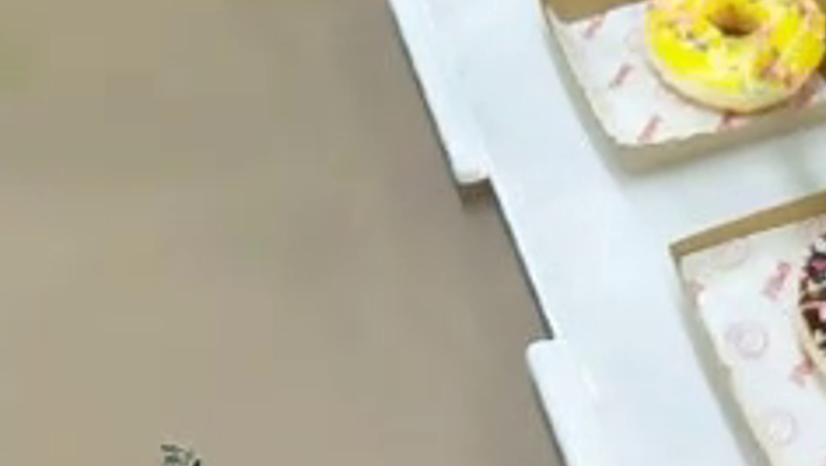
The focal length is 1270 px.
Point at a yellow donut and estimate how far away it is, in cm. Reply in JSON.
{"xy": [733, 26], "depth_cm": 65.5}
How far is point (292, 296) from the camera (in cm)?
60.3
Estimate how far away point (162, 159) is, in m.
0.66
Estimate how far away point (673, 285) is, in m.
0.58
